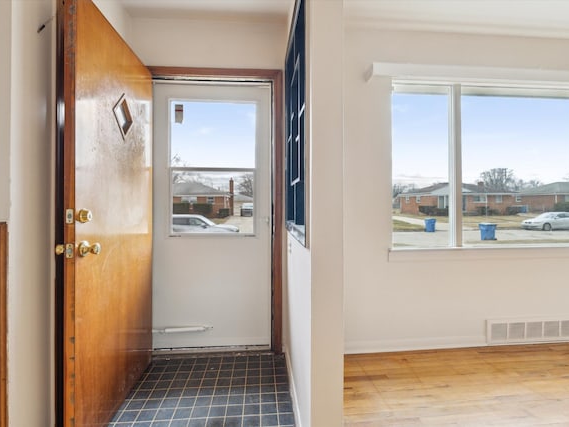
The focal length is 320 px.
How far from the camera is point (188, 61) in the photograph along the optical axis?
233cm

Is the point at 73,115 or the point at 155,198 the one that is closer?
the point at 73,115

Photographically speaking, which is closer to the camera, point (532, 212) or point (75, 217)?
point (75, 217)

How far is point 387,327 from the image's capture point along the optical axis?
246 cm

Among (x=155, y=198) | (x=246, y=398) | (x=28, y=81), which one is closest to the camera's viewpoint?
(x=28, y=81)

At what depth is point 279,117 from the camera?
7.73ft

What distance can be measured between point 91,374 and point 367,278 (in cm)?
182

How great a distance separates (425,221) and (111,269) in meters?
2.22

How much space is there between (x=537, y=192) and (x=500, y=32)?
4.30 ft

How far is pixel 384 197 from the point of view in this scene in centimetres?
244

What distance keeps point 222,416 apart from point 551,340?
2.61 metres

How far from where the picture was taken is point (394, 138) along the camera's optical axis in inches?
99.0

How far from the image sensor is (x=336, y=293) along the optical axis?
4.13ft

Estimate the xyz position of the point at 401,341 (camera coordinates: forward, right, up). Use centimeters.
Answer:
(246, 90, -99)

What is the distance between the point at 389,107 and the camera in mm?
2425

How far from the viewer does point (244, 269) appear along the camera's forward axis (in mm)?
2459

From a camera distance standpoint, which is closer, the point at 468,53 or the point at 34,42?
the point at 34,42

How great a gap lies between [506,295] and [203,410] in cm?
238

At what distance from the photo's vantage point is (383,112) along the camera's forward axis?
242cm

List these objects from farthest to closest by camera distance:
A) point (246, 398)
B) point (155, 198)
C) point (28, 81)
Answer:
1. point (155, 198)
2. point (246, 398)
3. point (28, 81)

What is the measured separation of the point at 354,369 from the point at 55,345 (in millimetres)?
1762

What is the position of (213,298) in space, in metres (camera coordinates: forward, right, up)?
(2.44, -0.54, -0.65)

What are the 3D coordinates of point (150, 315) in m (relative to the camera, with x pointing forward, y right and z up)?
(2.29, -0.96, -0.73)
